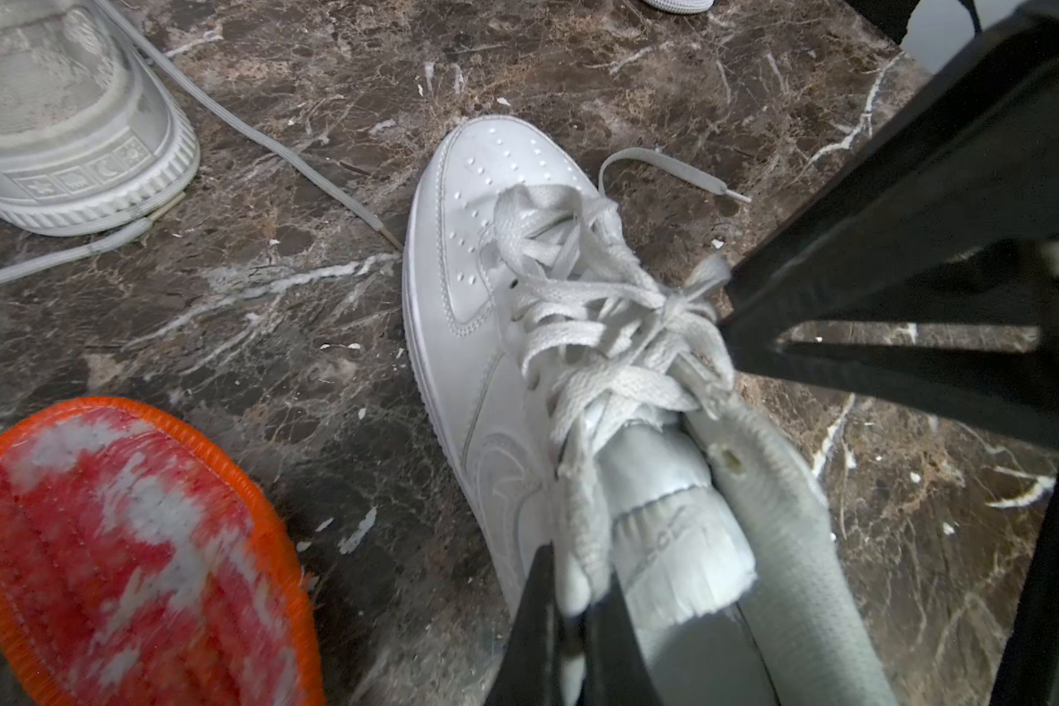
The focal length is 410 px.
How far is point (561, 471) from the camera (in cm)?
8.0
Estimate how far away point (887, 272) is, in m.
0.078
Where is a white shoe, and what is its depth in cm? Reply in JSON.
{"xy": [575, 375], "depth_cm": 9.2}
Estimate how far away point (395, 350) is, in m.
0.191
